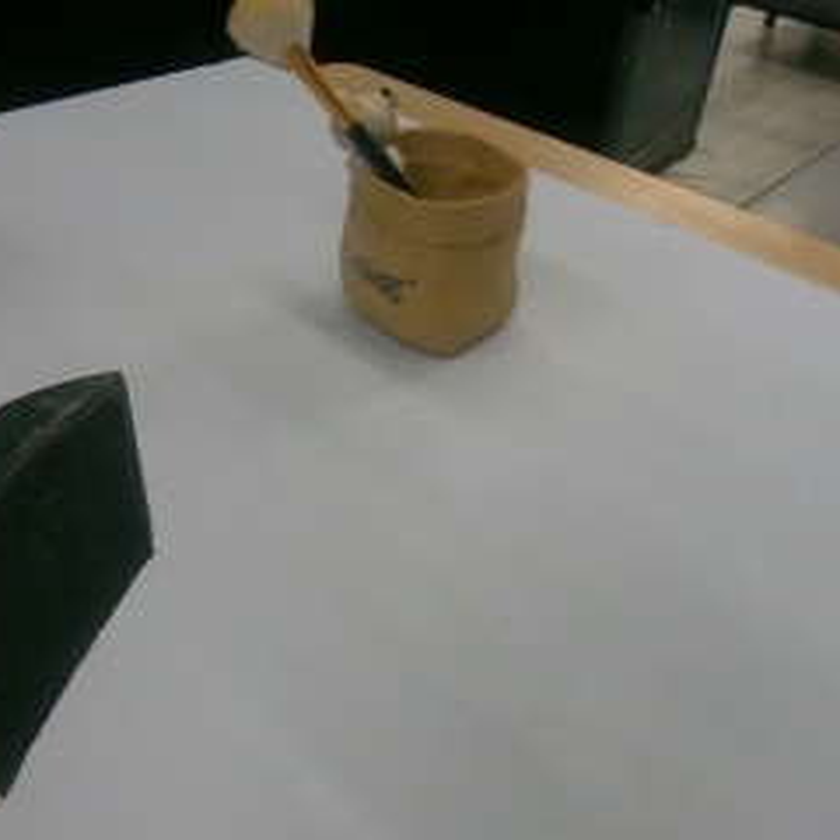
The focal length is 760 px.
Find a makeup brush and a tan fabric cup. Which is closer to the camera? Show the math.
Makeup brush: pixel (271, 36), depth ~ 27.3 cm
Tan fabric cup: pixel (428, 246), depth ~ 31.1 cm
Compare the depths: 27.3 < 31.1
Answer: makeup brush
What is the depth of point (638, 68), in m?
1.64
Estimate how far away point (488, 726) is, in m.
0.22
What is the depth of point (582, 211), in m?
0.47
